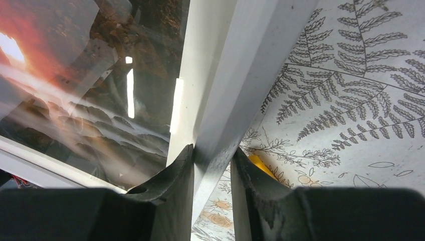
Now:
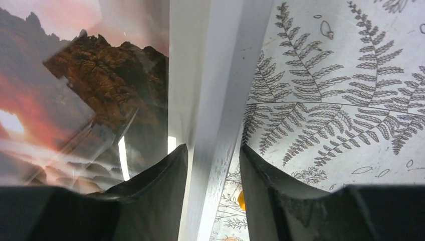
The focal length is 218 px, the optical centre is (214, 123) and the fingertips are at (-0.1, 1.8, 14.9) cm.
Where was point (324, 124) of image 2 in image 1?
[357, 104]
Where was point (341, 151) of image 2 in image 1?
[365, 139]
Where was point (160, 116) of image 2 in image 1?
[170, 69]
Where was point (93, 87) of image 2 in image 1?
[97, 20]
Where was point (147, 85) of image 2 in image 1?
[159, 28]
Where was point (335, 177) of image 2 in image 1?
[348, 165]
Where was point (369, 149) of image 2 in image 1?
[398, 143]
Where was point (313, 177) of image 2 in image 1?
[325, 160]
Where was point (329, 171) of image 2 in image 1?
[344, 158]
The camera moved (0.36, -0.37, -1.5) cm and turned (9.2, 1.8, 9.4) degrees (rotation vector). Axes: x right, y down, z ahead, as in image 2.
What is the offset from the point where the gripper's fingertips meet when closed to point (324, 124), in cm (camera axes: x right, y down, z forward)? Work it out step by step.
Match in image 1: (357, 104)
Lens distortion: small
Without the rotation = (357, 104) rotated by (-9.2, -1.8, -9.4) degrees = (344, 117)
Disparity in x = 344 − 324 = 20 px
Pixels from centre = 344 − 214 = 130 px
Depth = (focal length × move right − pixels from centre × move ahead) / disparity = (218 × 0.36 − 130 × (-1.5)) / 20 = (78.48 − (-195)) / 20 = 273.48 / 20 = 13.7 cm
Right of the camera = (x − centre x) × depth / focal length = (324 − 214) × 13.7 / 218 = 6.9 cm
Down from the camera = (y − centre y) × depth / focal length = (124 − 123) × 13.7 / 218 = 0.1 cm
Offset = (right, down, depth) − fingertips = (6.9, 0.1, 13.7) − (-0.1, 1.8, 14.9) = (7.0, -1.7, -1.2) cm
Is that point where the fingertips would close? no
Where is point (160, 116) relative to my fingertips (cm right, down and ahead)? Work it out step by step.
Match in image 1: (170, 69)
Lens distortion: small
Without the rotation = (170, 69) rotated by (-9.2, -1.8, -9.4) degrees = (159, 113)
Disparity in y = 113 − 116 = -3 px, too small to triangulate
Estimated depth ≈ 14.4 cm
Right of the camera = (x − centre x) × depth / focal length = (160 − 214) × 14.4 / 218 = -3.6 cm
Down from the camera = (y − centre y) × depth / focal length = (116 − 123) × 14.4 / 218 = -0.5 cm
Offset = (right, down, depth) − fingertips = (-3.6, -0.5, 14.4) − (-0.1, 1.8, 14.9) = (-3.5, -2.3, -0.5) cm
Is that point where the fingertips would close? no
